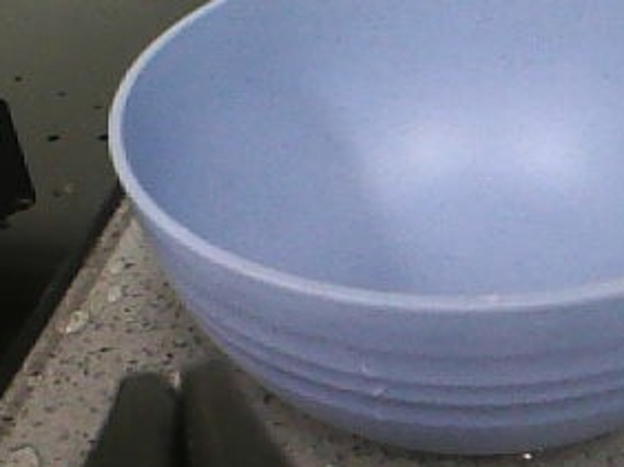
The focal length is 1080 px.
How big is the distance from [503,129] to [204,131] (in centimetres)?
8.2

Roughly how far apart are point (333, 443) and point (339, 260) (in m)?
0.056

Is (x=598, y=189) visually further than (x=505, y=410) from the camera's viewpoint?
Yes

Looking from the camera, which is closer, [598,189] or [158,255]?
[158,255]

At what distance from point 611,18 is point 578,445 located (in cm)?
10.5

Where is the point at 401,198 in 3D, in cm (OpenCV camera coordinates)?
(2.5, -1.0, 30.6)

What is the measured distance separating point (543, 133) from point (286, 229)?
72 mm

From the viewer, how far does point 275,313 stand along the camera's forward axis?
18.7 centimetres

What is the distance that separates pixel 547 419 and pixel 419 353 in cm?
3.0

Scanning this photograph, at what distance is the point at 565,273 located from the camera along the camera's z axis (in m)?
0.277

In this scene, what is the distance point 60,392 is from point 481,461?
0.103 meters

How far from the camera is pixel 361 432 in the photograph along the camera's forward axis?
219 millimetres

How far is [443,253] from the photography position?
0.958ft

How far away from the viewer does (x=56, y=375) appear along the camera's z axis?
0.277 metres

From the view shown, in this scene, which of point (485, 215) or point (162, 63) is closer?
point (162, 63)

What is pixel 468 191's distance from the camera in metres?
0.304

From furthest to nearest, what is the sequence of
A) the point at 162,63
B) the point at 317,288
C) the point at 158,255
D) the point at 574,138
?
the point at 574,138 → the point at 162,63 → the point at 158,255 → the point at 317,288

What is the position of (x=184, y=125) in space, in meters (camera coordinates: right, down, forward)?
(-0.032, -0.027, 0.270)

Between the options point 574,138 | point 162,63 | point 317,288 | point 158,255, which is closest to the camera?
point 317,288

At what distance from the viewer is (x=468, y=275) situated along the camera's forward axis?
0.936 ft

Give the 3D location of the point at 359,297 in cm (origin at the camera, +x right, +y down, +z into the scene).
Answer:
(0.8, 1.0, 18.0)

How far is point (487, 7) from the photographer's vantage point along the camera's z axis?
0.965ft

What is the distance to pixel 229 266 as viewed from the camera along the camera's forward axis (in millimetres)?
187
